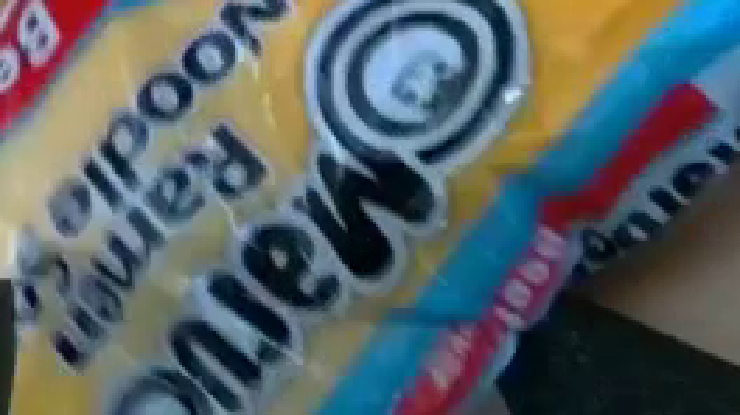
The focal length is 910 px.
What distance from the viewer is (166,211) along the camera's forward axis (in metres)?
0.104

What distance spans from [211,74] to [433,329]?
38 mm

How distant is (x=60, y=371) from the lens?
0.349 feet

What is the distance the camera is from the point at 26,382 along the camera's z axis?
10.7 centimetres

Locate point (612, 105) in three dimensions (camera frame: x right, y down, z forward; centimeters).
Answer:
(2.2, -1.0, 9.2)

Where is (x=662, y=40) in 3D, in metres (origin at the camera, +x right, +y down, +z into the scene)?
(0.026, -0.016, 0.091)

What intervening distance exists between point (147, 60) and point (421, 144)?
3.6 cm

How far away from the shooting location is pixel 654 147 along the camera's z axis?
94 mm

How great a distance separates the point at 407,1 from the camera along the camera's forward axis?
0.325 ft

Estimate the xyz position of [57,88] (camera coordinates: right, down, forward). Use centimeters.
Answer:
(-4.0, -1.5, 11.4)

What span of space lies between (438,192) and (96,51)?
1.89 inches

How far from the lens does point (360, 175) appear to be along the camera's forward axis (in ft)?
0.319

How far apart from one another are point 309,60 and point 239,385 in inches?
1.43

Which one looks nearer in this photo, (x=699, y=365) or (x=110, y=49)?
(x=699, y=365)

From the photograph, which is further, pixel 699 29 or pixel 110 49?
pixel 110 49

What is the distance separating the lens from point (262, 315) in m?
0.100

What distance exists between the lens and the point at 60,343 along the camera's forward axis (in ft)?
0.351

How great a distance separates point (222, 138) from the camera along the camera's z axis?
103 millimetres

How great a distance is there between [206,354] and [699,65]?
5.7 cm
